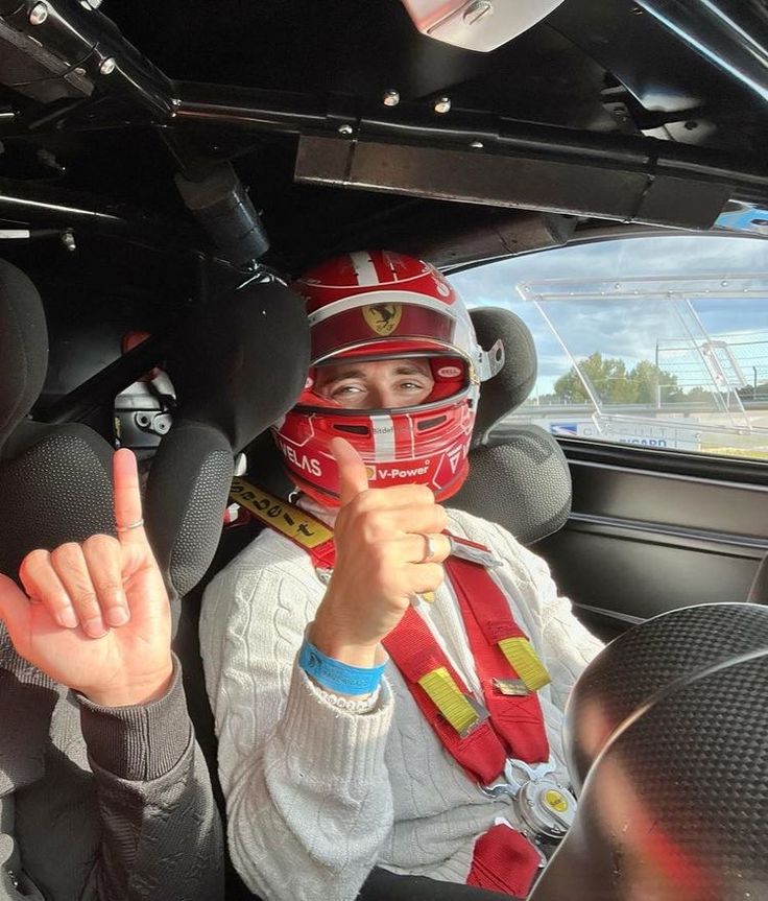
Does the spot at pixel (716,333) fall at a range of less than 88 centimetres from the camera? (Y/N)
N.
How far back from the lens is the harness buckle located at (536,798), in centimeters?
122 centimetres, roughly.
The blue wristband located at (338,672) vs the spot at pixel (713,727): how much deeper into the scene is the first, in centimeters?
Roughly 37 centimetres.
